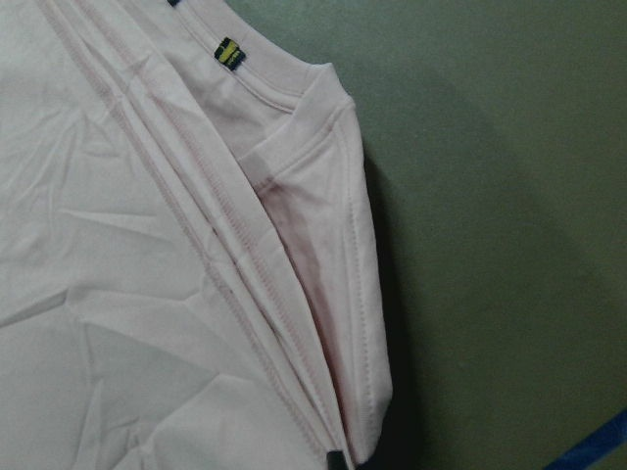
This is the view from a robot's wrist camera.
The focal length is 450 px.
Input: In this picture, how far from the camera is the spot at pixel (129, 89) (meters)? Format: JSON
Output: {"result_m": 0.244}
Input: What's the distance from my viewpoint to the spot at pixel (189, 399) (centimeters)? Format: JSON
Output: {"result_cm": 21.8}
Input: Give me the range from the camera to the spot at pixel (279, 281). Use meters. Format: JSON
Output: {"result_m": 0.199}
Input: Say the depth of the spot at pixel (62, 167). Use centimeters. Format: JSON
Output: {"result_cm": 25.6}
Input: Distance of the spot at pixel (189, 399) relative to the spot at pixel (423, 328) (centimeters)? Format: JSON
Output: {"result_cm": 11.7}
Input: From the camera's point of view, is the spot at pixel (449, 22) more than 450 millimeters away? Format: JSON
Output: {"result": false}
